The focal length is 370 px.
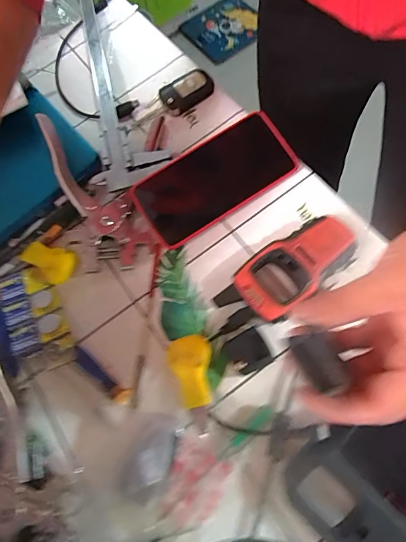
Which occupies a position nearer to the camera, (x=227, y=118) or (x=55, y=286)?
(x=55, y=286)

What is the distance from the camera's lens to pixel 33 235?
0.37 meters

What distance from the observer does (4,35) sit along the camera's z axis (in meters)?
0.25

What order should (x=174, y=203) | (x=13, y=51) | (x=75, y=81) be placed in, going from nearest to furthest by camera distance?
(x=13, y=51), (x=75, y=81), (x=174, y=203)

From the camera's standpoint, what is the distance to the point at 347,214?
36.6cm

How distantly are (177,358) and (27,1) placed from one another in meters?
0.29

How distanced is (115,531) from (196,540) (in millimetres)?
63

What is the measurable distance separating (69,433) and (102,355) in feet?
0.23

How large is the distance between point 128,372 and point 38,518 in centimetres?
12.5

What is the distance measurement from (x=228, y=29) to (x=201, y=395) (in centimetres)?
150.2

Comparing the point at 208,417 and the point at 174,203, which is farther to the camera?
the point at 174,203

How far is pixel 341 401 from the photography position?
0.601 feet

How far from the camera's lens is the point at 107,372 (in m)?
0.34

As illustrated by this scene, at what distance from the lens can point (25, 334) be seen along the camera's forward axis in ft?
1.12

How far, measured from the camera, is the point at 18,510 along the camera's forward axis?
279 mm

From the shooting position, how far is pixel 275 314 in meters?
0.33

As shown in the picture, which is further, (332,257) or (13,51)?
(332,257)

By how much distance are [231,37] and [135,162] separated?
50.09 inches

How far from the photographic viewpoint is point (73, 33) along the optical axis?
487 mm

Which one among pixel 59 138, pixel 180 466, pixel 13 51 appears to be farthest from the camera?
pixel 59 138

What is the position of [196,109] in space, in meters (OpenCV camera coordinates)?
(-0.008, -0.189, 0.431)

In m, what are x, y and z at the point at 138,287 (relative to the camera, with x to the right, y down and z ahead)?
(-0.064, 0.016, 0.367)

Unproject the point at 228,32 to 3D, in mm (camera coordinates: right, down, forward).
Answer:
(96, -906, 1398)
